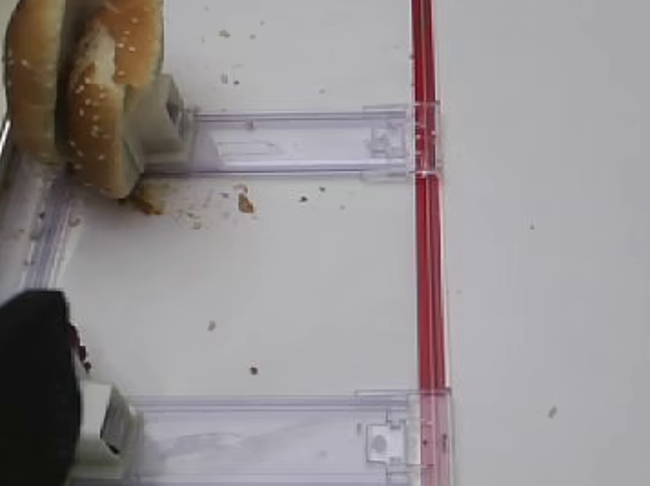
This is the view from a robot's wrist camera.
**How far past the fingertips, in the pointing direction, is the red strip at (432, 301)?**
21.0 cm from the fingertips.

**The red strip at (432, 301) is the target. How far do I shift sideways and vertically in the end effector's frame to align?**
You'd move 2.2 cm to the right and 13.0 cm down.

